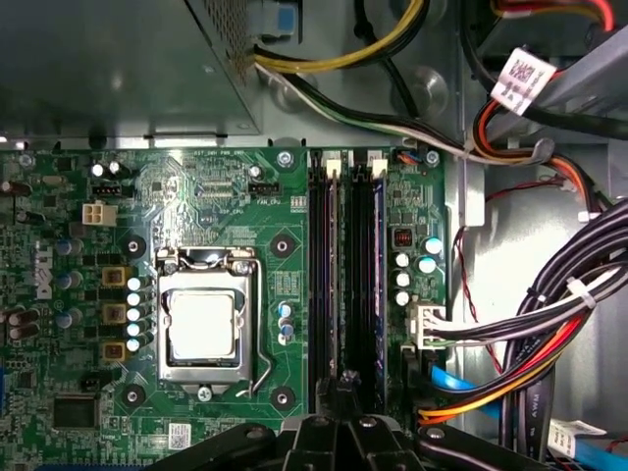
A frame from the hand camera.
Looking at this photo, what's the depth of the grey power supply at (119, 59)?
12.1 cm
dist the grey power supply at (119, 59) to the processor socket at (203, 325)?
11.9 cm
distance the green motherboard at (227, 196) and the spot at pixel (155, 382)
10.0 cm
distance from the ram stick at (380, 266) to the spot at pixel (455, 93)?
10.3 cm
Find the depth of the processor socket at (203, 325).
18.8 cm
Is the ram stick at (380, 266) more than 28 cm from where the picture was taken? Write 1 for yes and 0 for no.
0
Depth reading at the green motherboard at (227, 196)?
19.5 cm
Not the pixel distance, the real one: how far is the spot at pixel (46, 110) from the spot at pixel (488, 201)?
21.5 cm
